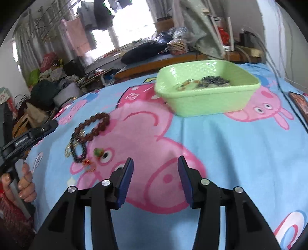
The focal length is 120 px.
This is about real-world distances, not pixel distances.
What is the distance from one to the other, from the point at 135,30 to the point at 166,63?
66.90 inches

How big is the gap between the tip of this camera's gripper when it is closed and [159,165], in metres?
0.008

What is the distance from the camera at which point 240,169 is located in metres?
0.098

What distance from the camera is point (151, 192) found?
0.114 metres

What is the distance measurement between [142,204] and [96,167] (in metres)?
0.095

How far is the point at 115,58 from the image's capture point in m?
1.637

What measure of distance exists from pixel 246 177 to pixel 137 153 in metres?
0.138

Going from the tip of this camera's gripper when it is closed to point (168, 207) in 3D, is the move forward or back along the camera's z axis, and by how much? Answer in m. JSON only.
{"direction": "back", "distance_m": 0.032}

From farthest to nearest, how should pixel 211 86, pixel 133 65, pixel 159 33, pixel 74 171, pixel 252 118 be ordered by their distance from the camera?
pixel 159 33, pixel 133 65, pixel 211 86, pixel 74 171, pixel 252 118

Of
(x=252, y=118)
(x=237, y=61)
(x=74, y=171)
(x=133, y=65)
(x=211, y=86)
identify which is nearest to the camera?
(x=252, y=118)

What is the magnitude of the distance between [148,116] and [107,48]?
2.187m

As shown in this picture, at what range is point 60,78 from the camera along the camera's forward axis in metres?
1.548

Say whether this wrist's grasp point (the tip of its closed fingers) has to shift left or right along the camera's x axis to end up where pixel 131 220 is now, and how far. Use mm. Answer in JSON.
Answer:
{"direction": "left", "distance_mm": 25}

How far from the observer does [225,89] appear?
119 millimetres

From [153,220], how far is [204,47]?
0.524 meters

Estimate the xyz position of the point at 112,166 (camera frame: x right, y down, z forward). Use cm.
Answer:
(-5.9, 5.0, 15.3)

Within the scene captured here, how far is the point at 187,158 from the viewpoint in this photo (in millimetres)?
131

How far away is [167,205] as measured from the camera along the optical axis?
0.100m

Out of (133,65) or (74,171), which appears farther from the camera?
(133,65)

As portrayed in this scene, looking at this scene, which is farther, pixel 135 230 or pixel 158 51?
pixel 158 51

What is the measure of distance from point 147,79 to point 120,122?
23.6 cm

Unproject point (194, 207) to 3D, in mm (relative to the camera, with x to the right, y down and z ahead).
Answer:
(26, 50, 63)

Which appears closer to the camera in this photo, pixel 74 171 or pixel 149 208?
pixel 149 208

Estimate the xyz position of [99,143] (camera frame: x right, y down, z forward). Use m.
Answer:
(-0.101, 0.021, 0.199)

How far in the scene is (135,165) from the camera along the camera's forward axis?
0.145 metres

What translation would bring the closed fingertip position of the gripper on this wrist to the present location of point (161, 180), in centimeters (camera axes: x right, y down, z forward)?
(0.6, 1.7, -0.8)

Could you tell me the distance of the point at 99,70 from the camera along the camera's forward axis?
59.50 inches
